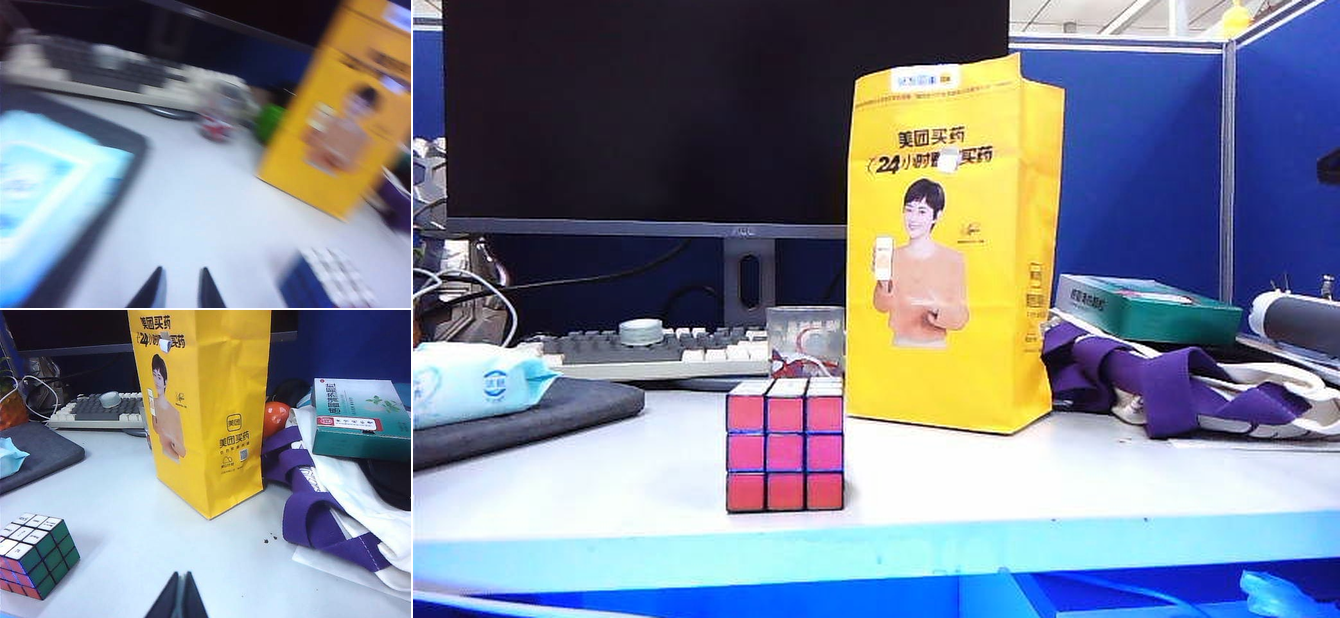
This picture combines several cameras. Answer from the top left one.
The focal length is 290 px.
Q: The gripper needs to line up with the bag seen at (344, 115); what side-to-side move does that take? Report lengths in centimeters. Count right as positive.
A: 18.6
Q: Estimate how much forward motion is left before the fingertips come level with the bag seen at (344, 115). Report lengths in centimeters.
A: 30.9
